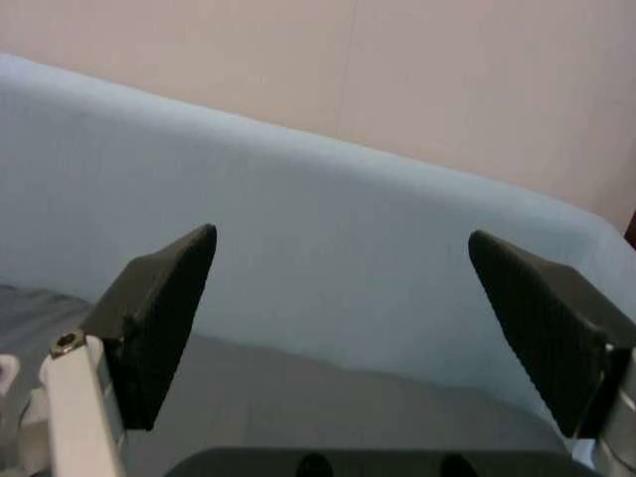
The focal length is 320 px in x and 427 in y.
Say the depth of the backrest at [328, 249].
around 70.6 cm
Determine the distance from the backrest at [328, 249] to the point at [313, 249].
around 3.3 cm
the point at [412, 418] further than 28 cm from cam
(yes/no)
yes
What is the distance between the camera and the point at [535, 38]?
around 70.5 cm
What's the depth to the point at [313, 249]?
around 70.5 cm
